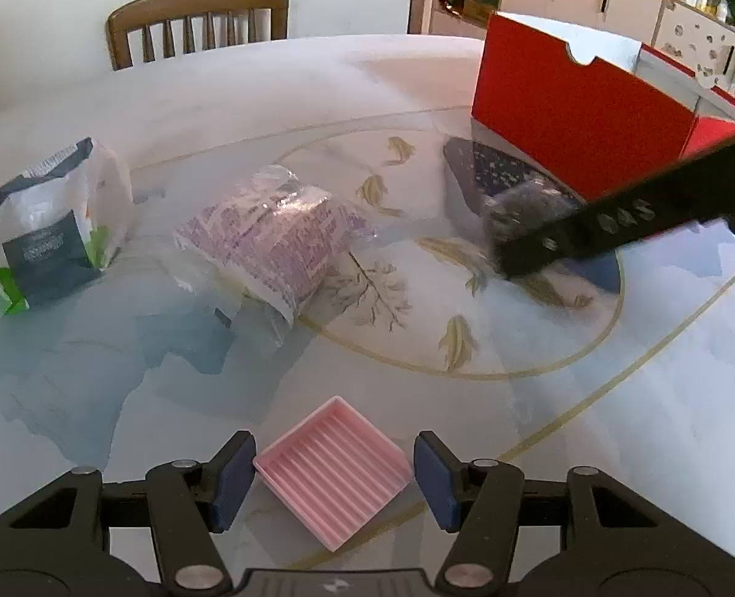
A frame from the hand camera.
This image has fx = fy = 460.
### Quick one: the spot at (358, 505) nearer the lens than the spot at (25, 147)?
Yes

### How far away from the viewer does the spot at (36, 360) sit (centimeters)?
18.5 cm

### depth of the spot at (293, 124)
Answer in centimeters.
37.2 cm

